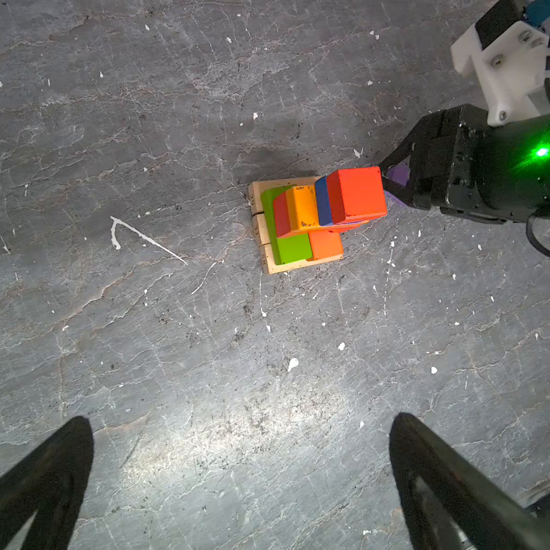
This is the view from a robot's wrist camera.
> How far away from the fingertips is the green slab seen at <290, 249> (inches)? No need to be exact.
7
